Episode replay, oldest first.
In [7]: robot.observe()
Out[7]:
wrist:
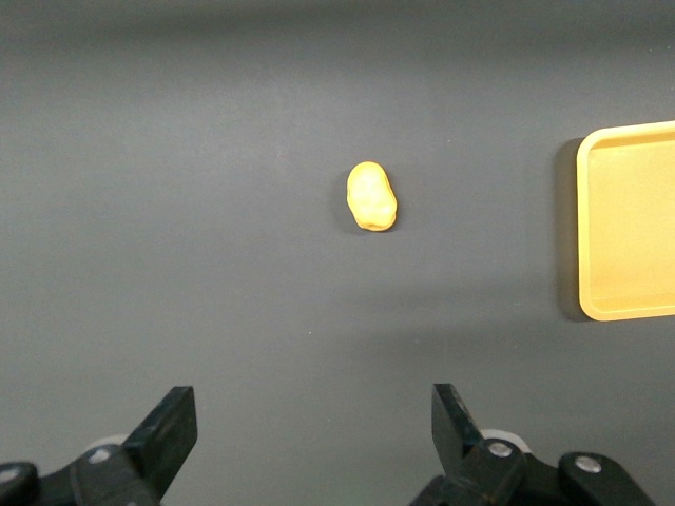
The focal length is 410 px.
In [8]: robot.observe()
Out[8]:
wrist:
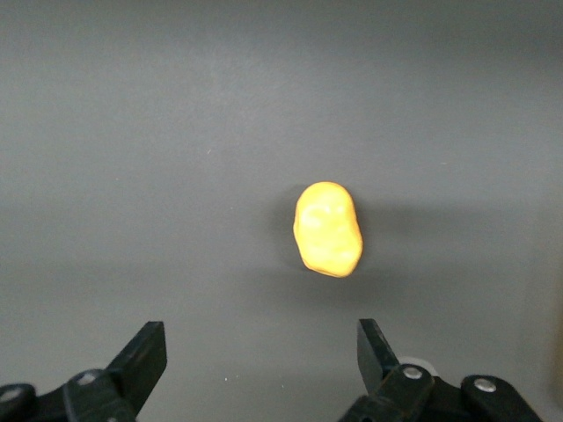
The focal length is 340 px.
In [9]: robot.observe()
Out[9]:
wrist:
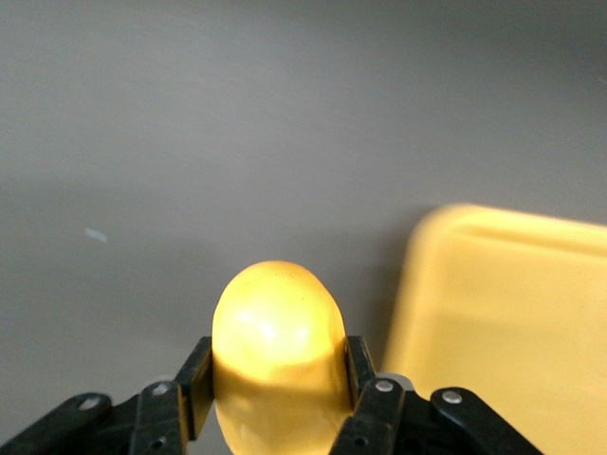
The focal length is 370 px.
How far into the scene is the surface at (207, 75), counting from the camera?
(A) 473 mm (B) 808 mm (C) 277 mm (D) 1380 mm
(C)
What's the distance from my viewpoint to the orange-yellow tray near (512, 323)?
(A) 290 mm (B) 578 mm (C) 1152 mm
(A)
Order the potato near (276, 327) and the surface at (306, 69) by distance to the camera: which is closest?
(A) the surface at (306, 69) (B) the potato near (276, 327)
(B)
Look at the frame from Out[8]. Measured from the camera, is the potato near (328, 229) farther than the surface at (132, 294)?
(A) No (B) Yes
(A)
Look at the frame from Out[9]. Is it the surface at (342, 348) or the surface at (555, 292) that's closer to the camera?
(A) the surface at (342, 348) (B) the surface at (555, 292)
(A)
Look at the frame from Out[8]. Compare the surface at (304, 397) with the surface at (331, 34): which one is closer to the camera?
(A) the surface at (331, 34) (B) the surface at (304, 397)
(A)
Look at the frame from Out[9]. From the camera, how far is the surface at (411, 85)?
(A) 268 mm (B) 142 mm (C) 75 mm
(A)
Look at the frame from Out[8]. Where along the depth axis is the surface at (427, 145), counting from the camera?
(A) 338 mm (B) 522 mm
(A)
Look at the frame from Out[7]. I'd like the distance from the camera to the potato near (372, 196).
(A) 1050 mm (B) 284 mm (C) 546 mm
(C)
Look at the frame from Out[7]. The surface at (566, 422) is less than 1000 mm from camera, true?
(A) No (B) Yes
(B)
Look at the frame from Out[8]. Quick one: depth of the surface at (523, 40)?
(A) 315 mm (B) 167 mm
(A)
